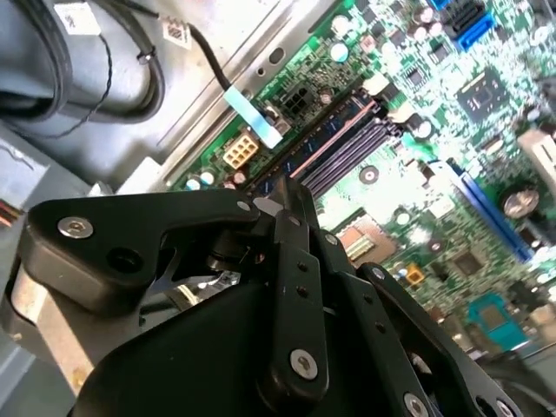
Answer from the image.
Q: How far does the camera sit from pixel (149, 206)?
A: 8.8 centimeters
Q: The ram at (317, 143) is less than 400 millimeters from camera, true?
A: Yes
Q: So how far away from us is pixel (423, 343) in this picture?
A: 9.4 centimeters
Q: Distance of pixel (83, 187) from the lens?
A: 20.8 centimeters
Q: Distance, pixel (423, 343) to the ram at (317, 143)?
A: 10.6 centimeters
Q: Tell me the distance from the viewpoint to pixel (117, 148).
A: 21.2 centimeters
